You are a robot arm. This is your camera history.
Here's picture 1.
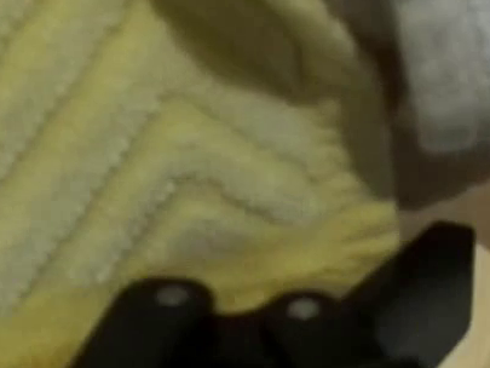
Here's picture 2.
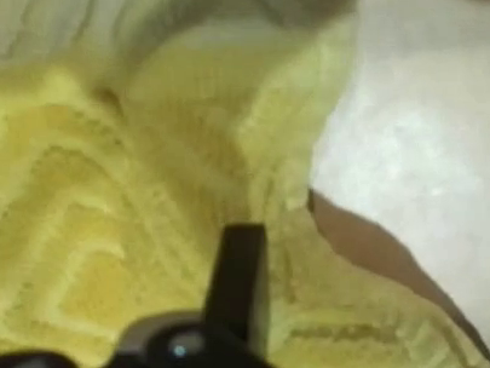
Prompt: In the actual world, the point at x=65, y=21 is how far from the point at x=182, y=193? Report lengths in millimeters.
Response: 40mm

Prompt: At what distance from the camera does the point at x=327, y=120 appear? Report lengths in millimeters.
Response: 199mm

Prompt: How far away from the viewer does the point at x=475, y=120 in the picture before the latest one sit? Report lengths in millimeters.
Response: 118mm

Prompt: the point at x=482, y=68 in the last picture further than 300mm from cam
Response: Nope

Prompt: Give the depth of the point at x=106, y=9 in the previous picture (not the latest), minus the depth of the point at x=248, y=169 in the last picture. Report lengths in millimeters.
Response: -62mm

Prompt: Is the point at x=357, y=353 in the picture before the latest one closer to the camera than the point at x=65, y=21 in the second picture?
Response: Yep

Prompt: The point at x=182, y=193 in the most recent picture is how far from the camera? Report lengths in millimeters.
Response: 183mm

